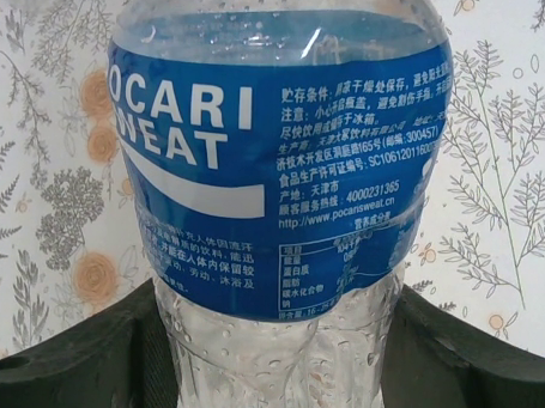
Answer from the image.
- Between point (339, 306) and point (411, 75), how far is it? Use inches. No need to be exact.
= 2
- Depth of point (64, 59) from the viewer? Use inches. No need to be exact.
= 15
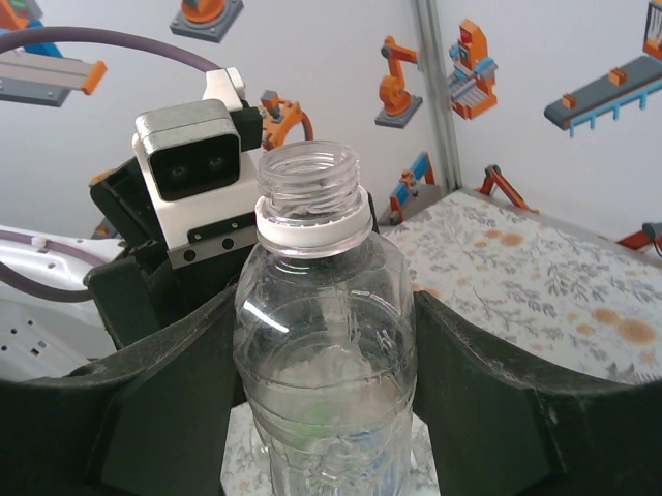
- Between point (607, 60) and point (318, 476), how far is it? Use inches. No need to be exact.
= 27
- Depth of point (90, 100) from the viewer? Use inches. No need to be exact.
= 25
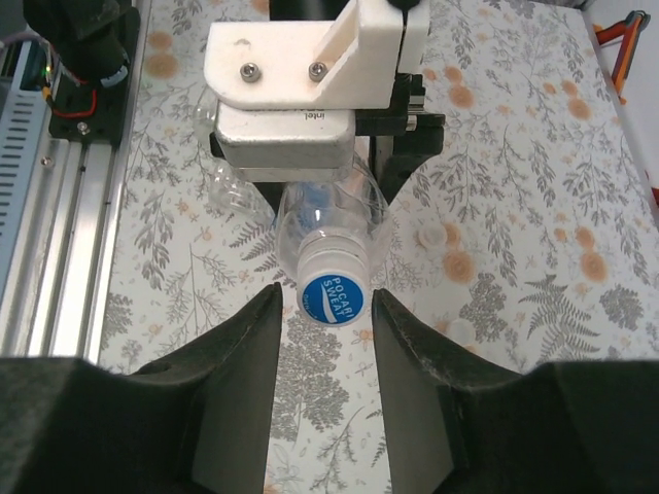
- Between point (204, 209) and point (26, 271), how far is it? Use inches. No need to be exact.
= 7
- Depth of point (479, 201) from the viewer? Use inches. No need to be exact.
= 21
